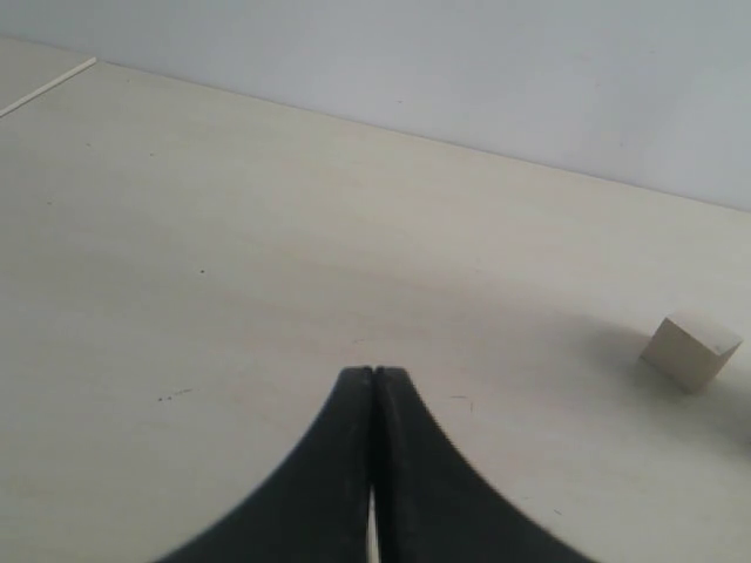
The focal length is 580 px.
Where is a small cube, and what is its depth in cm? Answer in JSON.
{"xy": [689, 346], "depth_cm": 39.5}
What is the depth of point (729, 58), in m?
0.57
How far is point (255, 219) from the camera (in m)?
0.48
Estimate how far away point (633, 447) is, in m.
0.35
